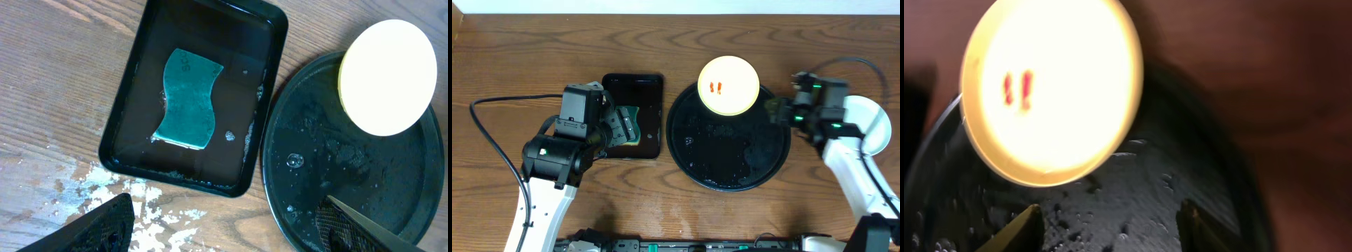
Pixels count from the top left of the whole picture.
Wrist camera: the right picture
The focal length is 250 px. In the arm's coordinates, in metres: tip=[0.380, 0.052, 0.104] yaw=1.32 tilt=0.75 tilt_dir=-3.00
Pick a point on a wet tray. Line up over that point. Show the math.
Wet tray: pixel (1169, 185)
Spot straight below the gripper: (1152, 208)
Error right in the picture ≈ 0.013 m
Error up in the picture ≈ 0.017 m
Picture right, in the arm's axes = (cos(yaw), sin(yaw)) = (cos(1.32), sin(1.32)) = (0.248, 0.969)
Picture up, in the arm's axes = (-sin(yaw), cos(yaw)) = (-0.969, 0.248)
Move = error right × picture right + error up × picture up = 0.013 × (0.248, 0.969) + 0.017 × (-0.969, 0.248) = (-0.013, 0.017) m
Target = tip + move = (0.380, 0.052) + (-0.013, 0.017) = (0.367, 0.069) m
Length of the move = √((-0.013)² + 0.017²) = 0.021 m
Lined up already (within 0.02 m)? 0.021 ≥ 0.02, so no
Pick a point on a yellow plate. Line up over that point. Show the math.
Yellow plate: pixel (1049, 86)
Spot straight below the gripper: (1152, 208)
Error right in the picture ≈ -0.086 m
Error up in the picture ≈ 0.107 m
Picture right, in the arm's axes = (cos(yaw), sin(yaw)) = (cos(1.32), sin(1.32)) = (0.248, 0.969)
Picture up, in the arm's axes = (-sin(yaw), cos(yaw)) = (-0.969, 0.248)
Move = error right × picture right + error up × picture up = -0.086 × (0.248, 0.969) + 0.107 × (-0.969, 0.248) = (-0.125, -0.057) m
Target = tip + move = (0.380, 0.052) + (-0.125, -0.057) = (0.255, -0.005) m
Length of the move = √((-0.125)² + (-0.057)²) = 0.137 m
Lined up already (within 0.02 m)? 0.137 ≥ 0.02, so no
